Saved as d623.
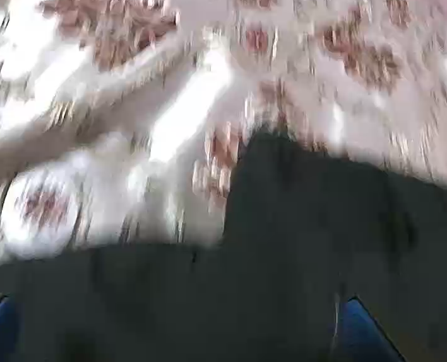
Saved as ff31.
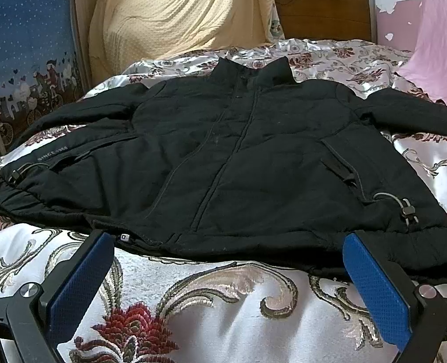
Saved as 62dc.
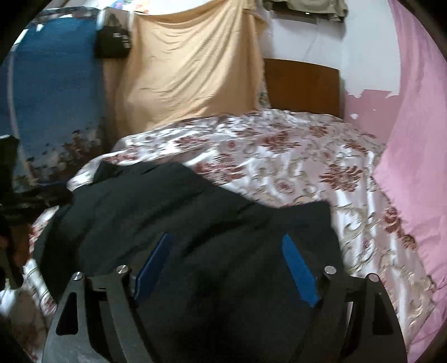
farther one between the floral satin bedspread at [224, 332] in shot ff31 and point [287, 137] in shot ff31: Point [287, 137] in shot ff31
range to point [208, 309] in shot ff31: 13.3 centimeters
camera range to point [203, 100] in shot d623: 33.3 centimeters
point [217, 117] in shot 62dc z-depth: 105.7 centimeters
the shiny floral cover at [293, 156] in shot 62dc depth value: 54.9 centimeters
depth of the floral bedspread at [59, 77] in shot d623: 28.2 centimeters
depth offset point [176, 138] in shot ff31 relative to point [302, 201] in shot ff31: 17.5 centimeters
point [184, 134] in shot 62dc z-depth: 72.8 centimeters
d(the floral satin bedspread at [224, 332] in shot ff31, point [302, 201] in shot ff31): 14.9 centimeters
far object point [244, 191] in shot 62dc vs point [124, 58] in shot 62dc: Point [124, 58] in shot 62dc
